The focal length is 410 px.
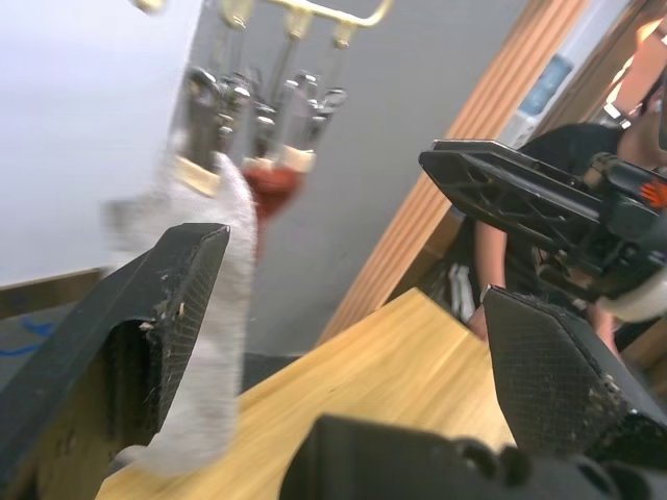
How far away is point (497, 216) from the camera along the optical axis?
17.7 cm

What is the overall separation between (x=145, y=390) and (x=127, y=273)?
20mm

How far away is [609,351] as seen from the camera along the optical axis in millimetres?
73

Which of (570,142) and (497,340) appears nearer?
(497,340)

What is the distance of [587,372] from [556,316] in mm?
15

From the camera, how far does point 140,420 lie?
6.9 centimetres

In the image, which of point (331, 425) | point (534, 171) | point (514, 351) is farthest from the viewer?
point (534, 171)

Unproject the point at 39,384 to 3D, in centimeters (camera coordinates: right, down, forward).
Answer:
(-4.1, 1.8, 5.5)

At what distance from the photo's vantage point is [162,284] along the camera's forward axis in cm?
6.9

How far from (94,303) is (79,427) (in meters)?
0.019

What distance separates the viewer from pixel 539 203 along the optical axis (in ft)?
0.543

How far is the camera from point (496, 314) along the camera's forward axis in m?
0.103

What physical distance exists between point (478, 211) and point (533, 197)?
0.023 meters

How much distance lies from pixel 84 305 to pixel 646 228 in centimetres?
18.2

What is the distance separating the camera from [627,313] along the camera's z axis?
17.1cm

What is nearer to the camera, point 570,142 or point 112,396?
point 112,396

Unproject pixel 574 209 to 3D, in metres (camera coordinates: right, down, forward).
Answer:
(0.095, -0.016, 0.161)

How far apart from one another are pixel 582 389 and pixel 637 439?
0.010 meters

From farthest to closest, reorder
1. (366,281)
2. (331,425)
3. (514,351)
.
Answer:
(366,281) > (514,351) > (331,425)

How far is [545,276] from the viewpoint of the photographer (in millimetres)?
185

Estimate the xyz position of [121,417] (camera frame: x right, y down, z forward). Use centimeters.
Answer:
(-3.5, 2.7, 6.5)

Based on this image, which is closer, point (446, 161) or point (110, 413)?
point (110, 413)

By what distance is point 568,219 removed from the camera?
16.3cm
